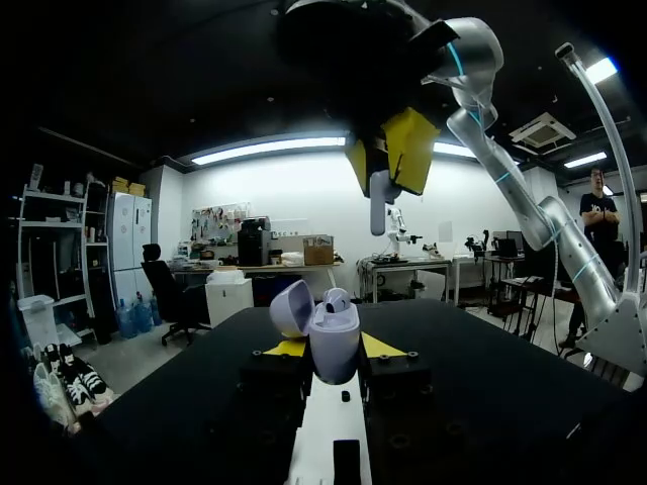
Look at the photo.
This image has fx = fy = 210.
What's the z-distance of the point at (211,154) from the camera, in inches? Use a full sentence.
The z-distance from the camera to the point at (211,154) is 101.4 in.
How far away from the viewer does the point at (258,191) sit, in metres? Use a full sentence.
Seen from the camera, the point at (258,191) lies at a depth of 3.097 m.
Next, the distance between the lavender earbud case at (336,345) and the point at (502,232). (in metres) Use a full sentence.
The estimated distance from the point at (502,232) to the lavender earbud case at (336,345) is 4.285 m.
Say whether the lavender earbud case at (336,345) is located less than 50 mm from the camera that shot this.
nope
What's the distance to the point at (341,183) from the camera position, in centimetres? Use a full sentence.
The z-distance from the camera to the point at (341,183) is 311.4 cm.
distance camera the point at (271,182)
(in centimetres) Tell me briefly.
The depth of the point at (271,182) is 310.5 cm.
